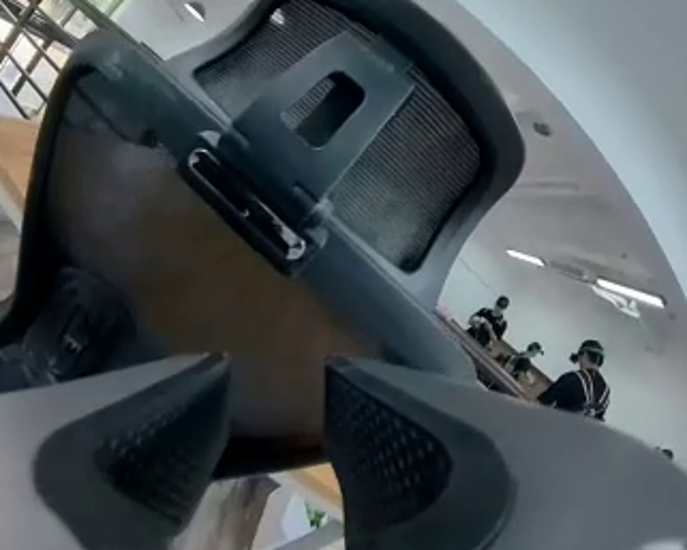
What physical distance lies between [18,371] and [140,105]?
1.343 feet

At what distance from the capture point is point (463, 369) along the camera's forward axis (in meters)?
0.284

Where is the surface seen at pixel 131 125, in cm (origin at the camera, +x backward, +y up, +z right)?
(-21.0, 12.0, -17.4)

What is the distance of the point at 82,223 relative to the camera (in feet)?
0.923

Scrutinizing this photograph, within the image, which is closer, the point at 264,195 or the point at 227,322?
the point at 264,195

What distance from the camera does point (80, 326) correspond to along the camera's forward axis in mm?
338

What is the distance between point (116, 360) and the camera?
1.204 feet

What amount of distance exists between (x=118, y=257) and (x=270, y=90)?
0.863 ft

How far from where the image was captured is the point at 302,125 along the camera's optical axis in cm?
17.6

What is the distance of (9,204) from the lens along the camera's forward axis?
313 mm

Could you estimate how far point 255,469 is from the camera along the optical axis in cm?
37.6

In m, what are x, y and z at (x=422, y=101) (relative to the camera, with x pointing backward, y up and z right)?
(-0.221, 0.126, 0.064)

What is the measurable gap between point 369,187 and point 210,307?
0.627ft

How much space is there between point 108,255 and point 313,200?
27.3 centimetres

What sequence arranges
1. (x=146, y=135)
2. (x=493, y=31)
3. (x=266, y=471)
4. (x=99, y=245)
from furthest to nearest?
(x=493, y=31) > (x=266, y=471) > (x=99, y=245) > (x=146, y=135)

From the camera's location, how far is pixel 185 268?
29.0 centimetres

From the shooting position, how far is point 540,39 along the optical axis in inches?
48.53

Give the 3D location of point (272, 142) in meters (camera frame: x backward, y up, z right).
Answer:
(-0.165, 0.073, -0.038)

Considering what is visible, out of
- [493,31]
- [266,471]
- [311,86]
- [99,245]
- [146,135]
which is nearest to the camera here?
[311,86]

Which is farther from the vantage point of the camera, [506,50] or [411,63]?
[506,50]

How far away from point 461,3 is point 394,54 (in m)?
1.546

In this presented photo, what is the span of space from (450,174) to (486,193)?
1.49 inches
